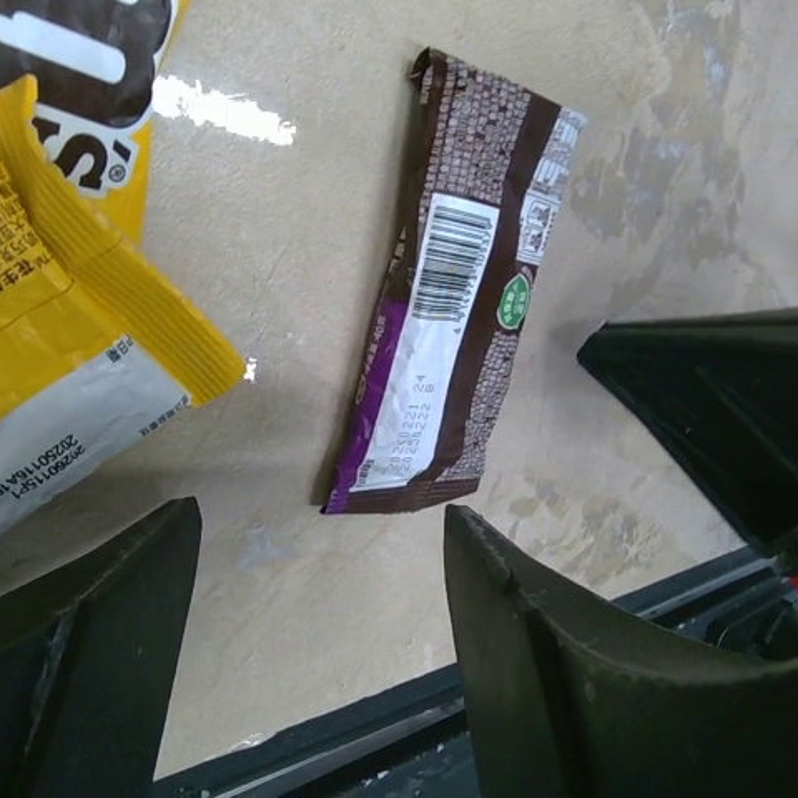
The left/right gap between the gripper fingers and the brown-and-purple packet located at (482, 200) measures 0.041 m right.
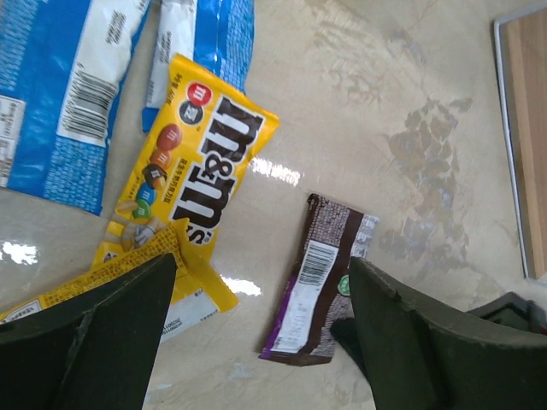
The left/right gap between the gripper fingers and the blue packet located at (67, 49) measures 0.085 m left.
